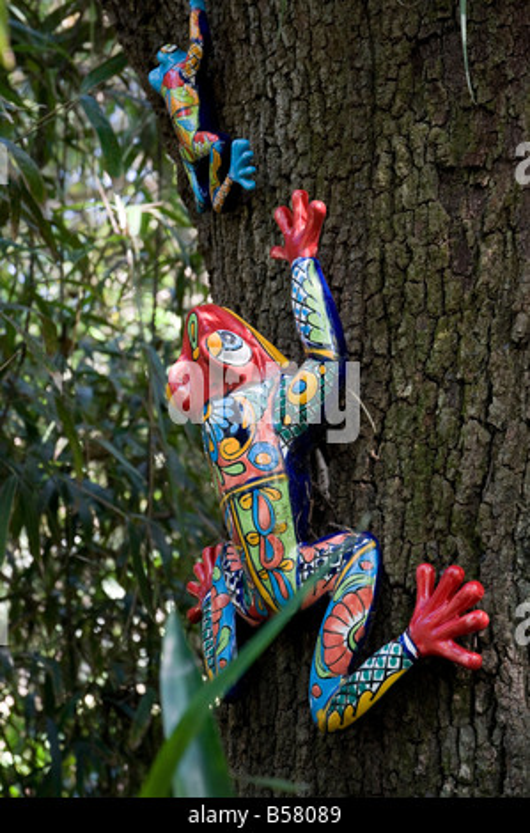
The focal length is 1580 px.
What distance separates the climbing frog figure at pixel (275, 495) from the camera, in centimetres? approximately 150.3 centimetres
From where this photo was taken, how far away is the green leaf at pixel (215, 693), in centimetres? approximately 102.6 centimetres
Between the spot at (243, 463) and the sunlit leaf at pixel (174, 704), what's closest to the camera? the sunlit leaf at pixel (174, 704)
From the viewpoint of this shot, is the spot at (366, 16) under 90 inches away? yes
